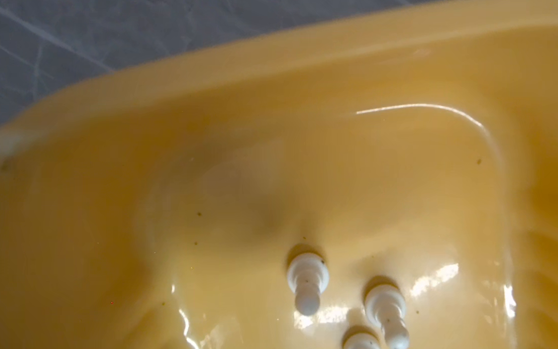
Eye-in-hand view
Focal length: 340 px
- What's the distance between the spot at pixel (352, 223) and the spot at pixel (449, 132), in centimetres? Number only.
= 4.7
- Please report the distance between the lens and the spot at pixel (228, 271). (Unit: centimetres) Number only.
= 13.3
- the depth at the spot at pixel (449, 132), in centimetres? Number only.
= 11.4
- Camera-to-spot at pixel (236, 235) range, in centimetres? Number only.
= 13.0
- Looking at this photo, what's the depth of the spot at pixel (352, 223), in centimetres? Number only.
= 12.5
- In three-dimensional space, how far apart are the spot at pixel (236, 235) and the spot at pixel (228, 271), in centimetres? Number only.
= 1.4
